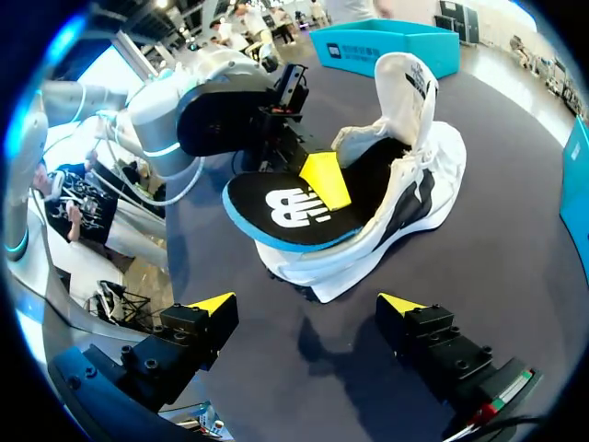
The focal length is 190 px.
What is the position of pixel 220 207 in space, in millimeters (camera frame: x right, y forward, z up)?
(-158, 327, 34)

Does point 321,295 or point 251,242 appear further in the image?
point 251,242

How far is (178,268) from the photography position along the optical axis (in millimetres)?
306

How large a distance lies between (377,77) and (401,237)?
168 mm

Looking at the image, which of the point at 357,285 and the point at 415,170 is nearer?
the point at 415,170

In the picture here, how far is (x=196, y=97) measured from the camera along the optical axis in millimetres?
105

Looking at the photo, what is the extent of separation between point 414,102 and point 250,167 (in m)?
0.162

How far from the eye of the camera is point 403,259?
0.193 metres

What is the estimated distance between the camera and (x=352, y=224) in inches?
4.92

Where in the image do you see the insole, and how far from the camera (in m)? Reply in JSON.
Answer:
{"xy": [285, 216], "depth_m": 0.107}

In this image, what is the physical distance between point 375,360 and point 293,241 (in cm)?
16.4

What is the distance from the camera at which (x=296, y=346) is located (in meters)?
0.189

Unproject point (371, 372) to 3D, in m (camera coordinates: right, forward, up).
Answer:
(0.067, 0.152, -0.153)

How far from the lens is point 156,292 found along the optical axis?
4.630ft

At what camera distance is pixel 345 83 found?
0.390m

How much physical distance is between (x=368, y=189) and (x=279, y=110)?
0.316 ft

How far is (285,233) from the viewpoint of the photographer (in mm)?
100

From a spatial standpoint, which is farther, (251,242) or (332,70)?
(332,70)
